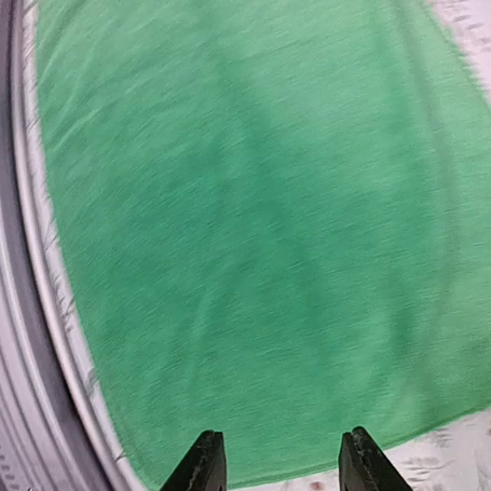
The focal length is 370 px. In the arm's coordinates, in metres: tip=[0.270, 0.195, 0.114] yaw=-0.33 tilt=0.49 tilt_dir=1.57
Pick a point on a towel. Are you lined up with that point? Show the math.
Towel: at (276, 216)
Spot straight below the gripper: (314, 355)
Offset right in the image ≈ -0.018 m
Offset up in the image ≈ 0.076 m
Image right, in the arm's axes = (cos(yaw), sin(yaw)) = (cos(-0.33), sin(-0.33)) = (0.946, -0.324)
Image up, in the arm's axes = (-sin(yaw), cos(yaw)) = (0.324, 0.946)
Move = offset right × image right + offset up × image up = -0.018 × (0.946, -0.324) + 0.076 × (0.324, 0.946) = (0.008, 0.078) m
Target = tip + move = (0.270, 0.195) + (0.008, 0.078) = (0.278, 0.273) m
Distance to move = √(0.008² + 0.078²) = 0.078 m
Lined up (within 0.02 m)? 0.078 ≥ 0.02, so no
